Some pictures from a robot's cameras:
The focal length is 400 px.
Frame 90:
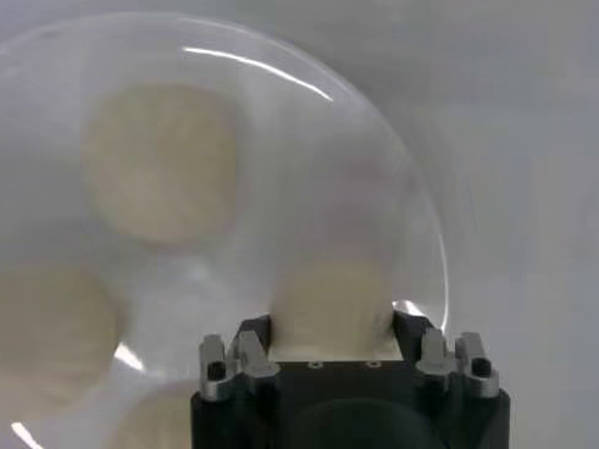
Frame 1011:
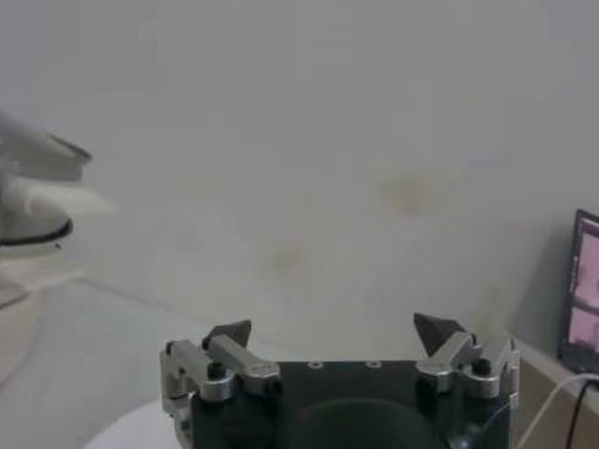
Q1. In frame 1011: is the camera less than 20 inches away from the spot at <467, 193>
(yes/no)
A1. No

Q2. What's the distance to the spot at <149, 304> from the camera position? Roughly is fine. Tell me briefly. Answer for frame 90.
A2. Somewhere near 9 inches.

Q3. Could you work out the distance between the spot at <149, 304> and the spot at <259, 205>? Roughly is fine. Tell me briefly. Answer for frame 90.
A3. I get 3 inches.

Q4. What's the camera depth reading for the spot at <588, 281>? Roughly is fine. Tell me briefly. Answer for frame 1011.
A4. Roughly 25 inches.

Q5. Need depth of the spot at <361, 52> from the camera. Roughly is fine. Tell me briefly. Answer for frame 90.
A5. It's roughly 10 inches from the lens.

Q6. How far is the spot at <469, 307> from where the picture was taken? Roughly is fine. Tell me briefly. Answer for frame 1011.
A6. The camera is 27 inches from the spot at <469, 307>.

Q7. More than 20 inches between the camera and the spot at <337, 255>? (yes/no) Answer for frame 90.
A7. No

